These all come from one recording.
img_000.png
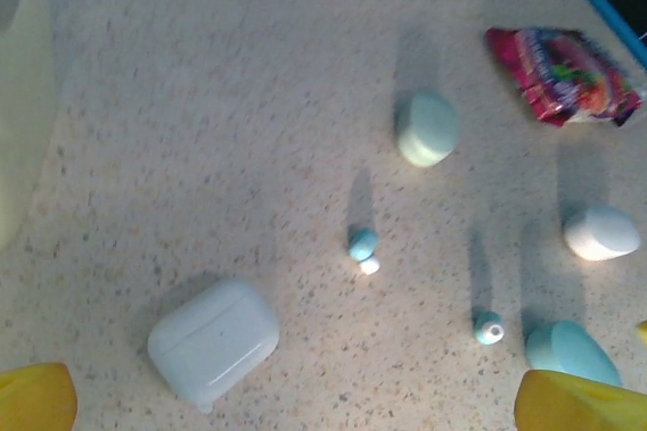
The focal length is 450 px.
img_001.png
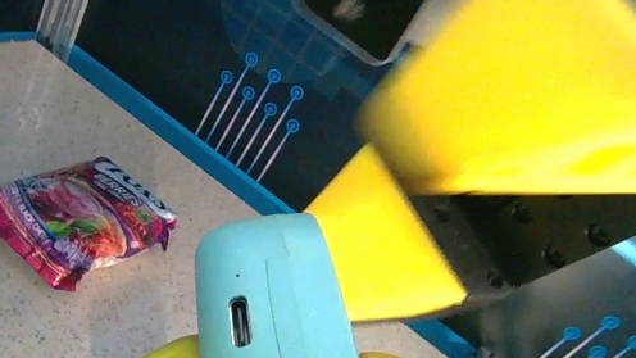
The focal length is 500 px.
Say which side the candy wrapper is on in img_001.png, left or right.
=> left
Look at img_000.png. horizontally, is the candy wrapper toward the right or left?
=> right
